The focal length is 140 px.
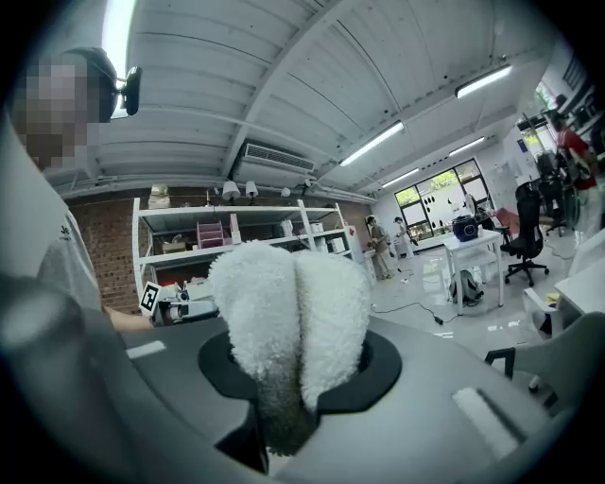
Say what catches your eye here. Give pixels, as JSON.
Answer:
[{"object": "folded white fluffy cloth", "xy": [288, 312]}]

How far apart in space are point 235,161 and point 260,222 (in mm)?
1050

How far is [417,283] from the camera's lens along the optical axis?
2.328 m

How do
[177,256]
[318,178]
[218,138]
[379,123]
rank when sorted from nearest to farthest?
1. [177,256]
2. [218,138]
3. [379,123]
4. [318,178]

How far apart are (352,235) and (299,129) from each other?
7.230 ft

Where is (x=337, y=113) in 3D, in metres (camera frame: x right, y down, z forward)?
(0.501, -1.766, 1.646)

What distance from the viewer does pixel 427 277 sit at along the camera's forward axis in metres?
2.345

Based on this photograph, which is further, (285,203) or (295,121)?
(285,203)

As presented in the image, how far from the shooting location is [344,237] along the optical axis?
277.4cm

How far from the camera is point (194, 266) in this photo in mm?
1587

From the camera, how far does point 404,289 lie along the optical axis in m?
2.311

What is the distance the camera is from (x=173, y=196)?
64.81 inches

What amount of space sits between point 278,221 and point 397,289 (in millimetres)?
2658

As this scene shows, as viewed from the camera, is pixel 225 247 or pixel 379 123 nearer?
pixel 225 247

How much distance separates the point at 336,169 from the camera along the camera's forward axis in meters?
3.244

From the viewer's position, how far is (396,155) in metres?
2.990

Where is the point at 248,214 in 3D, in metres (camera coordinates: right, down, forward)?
(-0.680, -0.284, 1.697)

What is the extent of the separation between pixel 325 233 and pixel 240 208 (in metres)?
1.349
